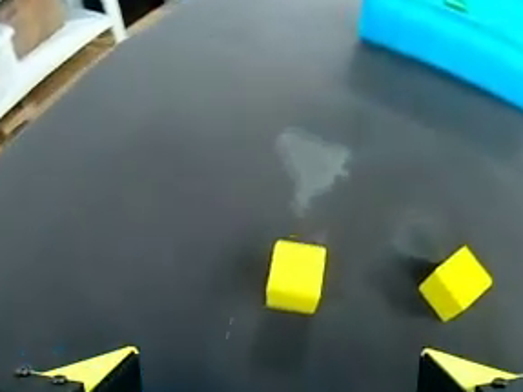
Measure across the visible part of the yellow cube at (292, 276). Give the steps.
True span ≈ 3.1 cm
Edge pixels: (269, 273), (323, 281)
Span in the image = √((323 − 269)² + (281 − 273)²) = 55 px
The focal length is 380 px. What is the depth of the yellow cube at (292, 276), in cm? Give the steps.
Distance = focal length × true span ÷ span in the image = 380 × 3.1 ÷ 55 = 21.4 cm
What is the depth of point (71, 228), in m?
0.252
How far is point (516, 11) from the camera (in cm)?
36.8
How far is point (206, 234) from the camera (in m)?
0.255
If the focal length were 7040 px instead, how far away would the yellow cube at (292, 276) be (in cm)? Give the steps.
Distance = focal length × true span ÷ span in the image = 7040 × 3.1 ÷ 55 = 396.8 cm
